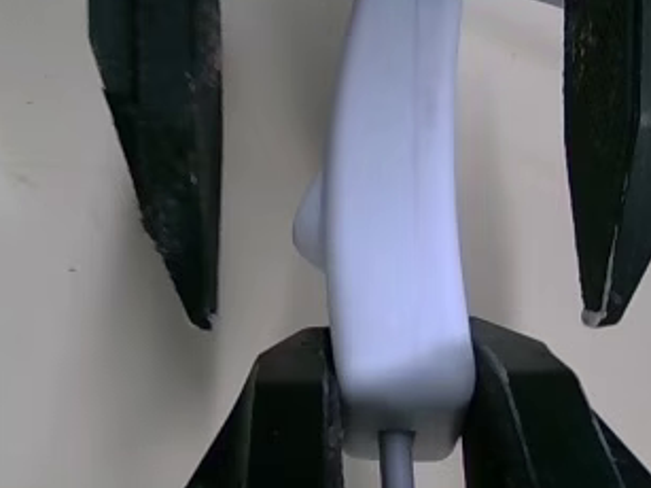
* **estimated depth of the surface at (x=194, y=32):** 10 centimeters
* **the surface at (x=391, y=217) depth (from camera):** 9 centimeters
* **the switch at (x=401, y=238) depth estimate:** 9 centimeters
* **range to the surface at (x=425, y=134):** 9 centimeters
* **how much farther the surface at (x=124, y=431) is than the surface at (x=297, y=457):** 8 centimeters
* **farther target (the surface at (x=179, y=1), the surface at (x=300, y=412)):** the surface at (x=179, y=1)
